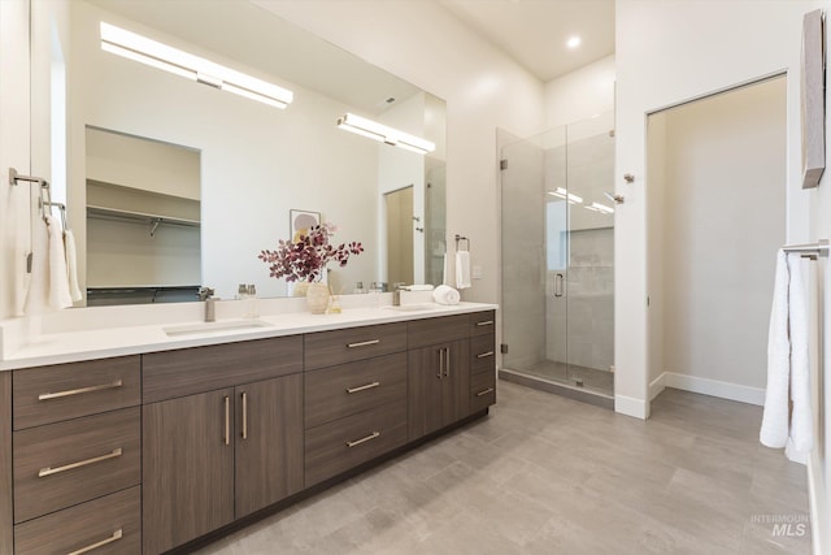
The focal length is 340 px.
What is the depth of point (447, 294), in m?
2.85
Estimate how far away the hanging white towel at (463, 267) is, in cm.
318.9
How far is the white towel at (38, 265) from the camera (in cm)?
117.8
